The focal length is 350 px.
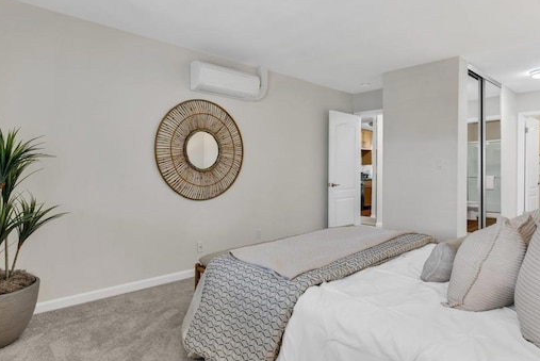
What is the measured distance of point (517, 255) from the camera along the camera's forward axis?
1.42 meters

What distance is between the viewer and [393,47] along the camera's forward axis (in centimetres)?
352

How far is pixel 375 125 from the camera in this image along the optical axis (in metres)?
6.20

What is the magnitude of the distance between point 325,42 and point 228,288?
8.44 ft

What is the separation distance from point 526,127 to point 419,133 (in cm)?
268

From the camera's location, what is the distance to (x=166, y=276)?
349 cm

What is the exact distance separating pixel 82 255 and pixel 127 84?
1.57 metres

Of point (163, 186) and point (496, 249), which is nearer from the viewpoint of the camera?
point (496, 249)

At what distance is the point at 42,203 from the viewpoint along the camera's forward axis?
2704 millimetres

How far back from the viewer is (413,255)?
229 centimetres

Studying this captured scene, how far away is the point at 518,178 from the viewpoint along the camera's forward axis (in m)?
5.36

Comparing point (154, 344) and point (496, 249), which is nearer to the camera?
point (496, 249)

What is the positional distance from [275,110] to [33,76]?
2651 mm

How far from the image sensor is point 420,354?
1.21 meters

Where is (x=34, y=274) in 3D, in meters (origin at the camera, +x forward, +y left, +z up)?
(2.71, 1.86, -0.74)

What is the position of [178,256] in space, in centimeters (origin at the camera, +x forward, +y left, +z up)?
(360, 96, -79)

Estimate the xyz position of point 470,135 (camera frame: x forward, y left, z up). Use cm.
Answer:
(411, -235, 53)

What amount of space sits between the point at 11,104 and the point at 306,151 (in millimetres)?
3407

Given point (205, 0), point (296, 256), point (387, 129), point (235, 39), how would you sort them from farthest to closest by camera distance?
1. point (387, 129)
2. point (235, 39)
3. point (205, 0)
4. point (296, 256)

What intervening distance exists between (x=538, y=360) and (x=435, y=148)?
3.19 meters

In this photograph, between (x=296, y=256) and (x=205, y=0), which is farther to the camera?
(x=205, y=0)

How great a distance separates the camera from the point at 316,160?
5.05m

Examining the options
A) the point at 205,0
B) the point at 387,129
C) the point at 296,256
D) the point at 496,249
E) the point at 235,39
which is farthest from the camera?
the point at 387,129
